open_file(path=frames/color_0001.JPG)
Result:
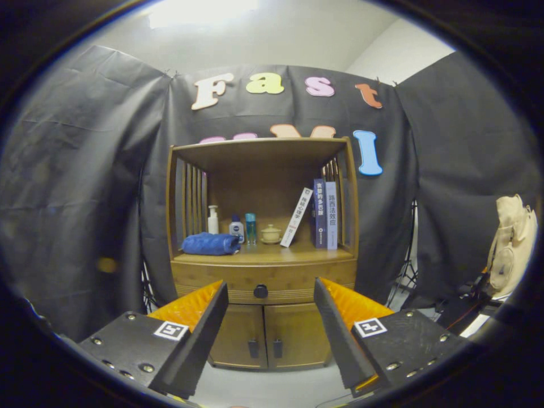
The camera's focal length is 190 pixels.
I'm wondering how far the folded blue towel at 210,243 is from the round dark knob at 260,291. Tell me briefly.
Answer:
~9.1 inches
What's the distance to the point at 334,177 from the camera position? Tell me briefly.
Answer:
Approximately 25.8 inches.
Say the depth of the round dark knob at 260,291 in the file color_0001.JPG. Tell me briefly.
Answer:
I'd say 16.3 inches.
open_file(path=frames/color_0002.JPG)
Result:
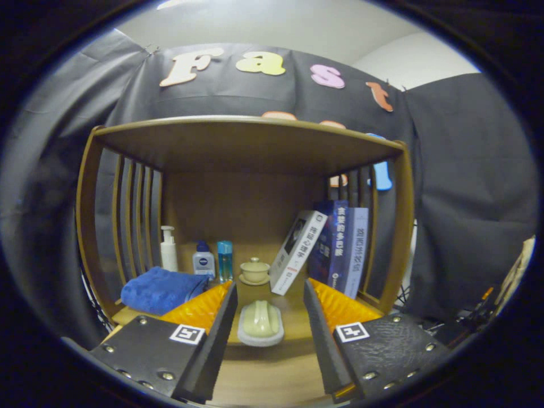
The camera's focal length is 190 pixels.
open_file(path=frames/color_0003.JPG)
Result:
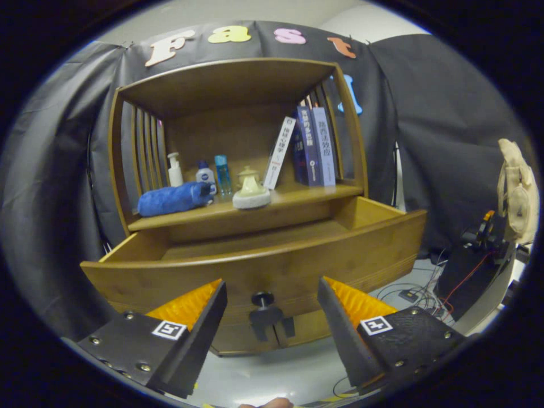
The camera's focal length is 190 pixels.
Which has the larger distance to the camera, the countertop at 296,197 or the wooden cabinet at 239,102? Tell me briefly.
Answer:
My answer is the wooden cabinet.
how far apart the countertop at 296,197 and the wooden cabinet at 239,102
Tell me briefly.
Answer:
roughly 19.1 inches
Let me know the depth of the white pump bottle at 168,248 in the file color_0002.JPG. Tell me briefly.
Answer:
That's 17.0 inches.
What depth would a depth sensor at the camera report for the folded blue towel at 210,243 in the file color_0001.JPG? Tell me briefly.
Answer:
Around 21.2 inches.
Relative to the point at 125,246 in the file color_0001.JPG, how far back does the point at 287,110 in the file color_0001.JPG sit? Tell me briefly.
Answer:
It's 10.4 inches farther away.
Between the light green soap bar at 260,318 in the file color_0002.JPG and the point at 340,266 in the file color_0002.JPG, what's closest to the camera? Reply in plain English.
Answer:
The light green soap bar at 260,318 in the file color_0002.JPG, by the look of it.
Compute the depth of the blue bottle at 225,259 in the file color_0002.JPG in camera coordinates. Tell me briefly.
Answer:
18.0 inches or so.
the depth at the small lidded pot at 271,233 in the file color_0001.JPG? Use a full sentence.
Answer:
The camera is 28.3 inches from the small lidded pot at 271,233 in the file color_0001.JPG.
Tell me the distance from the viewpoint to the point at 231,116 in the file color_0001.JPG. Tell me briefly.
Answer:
I'd estimate 37.6 inches.
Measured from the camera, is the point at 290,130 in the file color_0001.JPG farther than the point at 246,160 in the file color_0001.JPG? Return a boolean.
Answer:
True
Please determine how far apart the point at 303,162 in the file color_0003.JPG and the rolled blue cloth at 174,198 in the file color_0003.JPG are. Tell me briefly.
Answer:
It comes to 14.3 inches.
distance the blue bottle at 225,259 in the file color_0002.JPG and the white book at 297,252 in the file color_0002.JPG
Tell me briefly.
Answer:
~7.6 inches
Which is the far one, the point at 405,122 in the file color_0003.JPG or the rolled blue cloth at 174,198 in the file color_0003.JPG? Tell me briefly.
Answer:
The point at 405,122 in the file color_0003.JPG.
